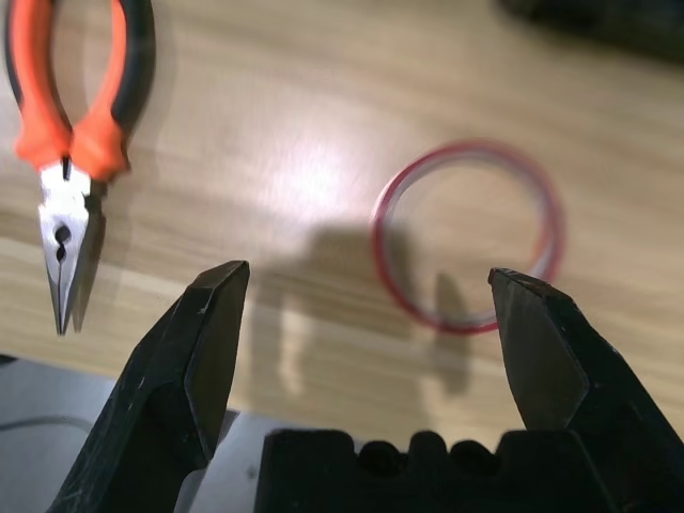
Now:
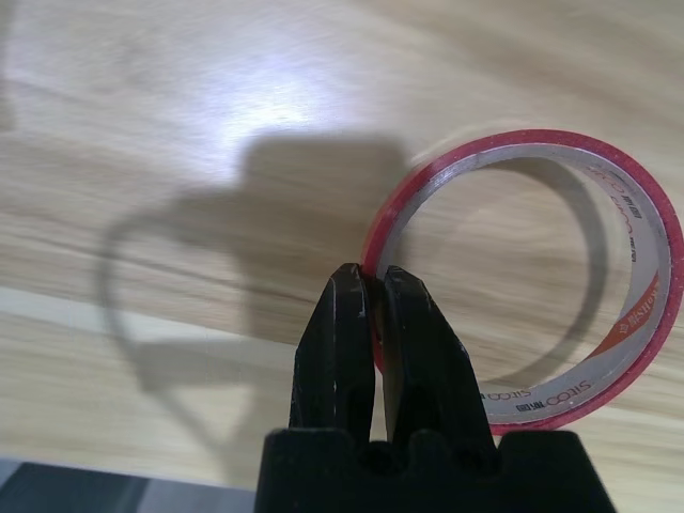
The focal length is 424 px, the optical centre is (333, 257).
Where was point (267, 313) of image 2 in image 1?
[303, 296]
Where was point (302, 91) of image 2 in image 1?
[328, 154]
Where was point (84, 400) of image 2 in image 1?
hidden
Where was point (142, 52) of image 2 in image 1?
[232, 133]
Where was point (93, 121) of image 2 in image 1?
[201, 174]
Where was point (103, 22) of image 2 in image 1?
[210, 117]
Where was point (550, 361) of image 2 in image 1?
hidden
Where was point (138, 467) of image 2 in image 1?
hidden
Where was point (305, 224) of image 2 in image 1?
[328, 238]
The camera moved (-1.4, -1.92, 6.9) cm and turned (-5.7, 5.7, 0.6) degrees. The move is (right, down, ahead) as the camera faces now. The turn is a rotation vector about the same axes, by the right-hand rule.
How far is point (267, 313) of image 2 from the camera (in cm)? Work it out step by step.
In image 1: (303, 296)
Lens distortion: small
Without the rotation = (303, 296) rotated by (5.7, -5.7, -0.6) degrees = (261, 254)
Parallax in y = 254 - 313 = -59 px
Pixels from centre = 254 - 257 = -3 px
Depth = (focal length · move down - pixels from centre · move ahead) / parallax = (424 · (-1.92) - (-3) · 6.9) / (-59) = (-814.08 - (-20.7)) / (-59) = -793.38 / (-59) = 13.4 cm
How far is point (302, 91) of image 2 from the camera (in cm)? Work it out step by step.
In image 1: (328, 154)
Lens distortion: small
Without the rotation = (328, 154) rotated by (5.7, -5.7, -0.6) degrees = (283, 107)
Parallax in x = 283 - 302 = -19 px
Pixels from centre = 283 - 333 = -50 px
Depth = (focal length · move right - pixels from centre · move ahead) / parallax = (424 · (-1.4) - (-50) · 6.9) / (-19) = (-593.6 - (-345)) / (-19) = -248.6 / (-19) = 13.1 cm
